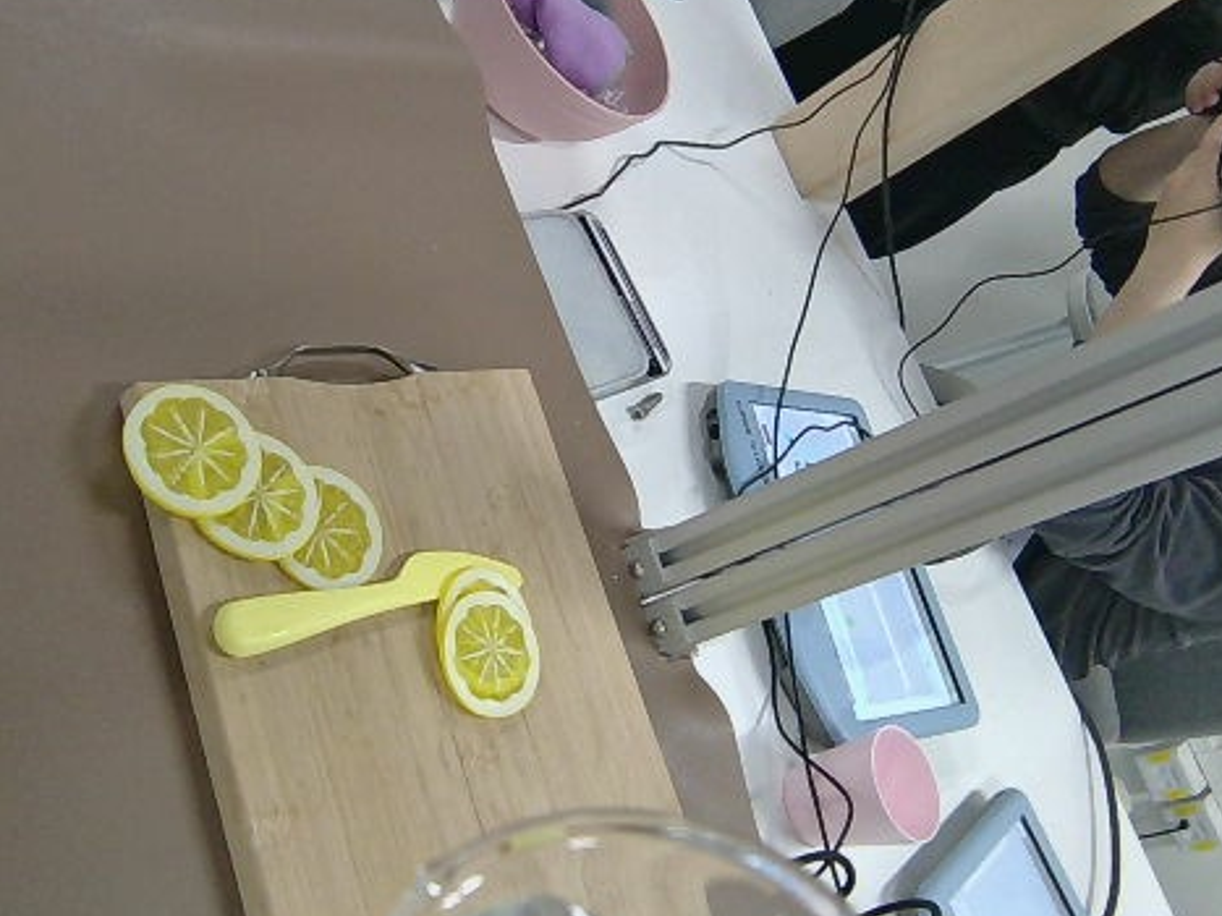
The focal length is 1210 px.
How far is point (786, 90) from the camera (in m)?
1.375
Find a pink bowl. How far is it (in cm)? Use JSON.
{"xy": [527, 90], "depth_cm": 88.5}
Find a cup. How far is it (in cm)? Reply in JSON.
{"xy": [885, 773], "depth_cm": 80.1}
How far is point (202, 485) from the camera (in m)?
0.489
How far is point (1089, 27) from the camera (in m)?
1.102
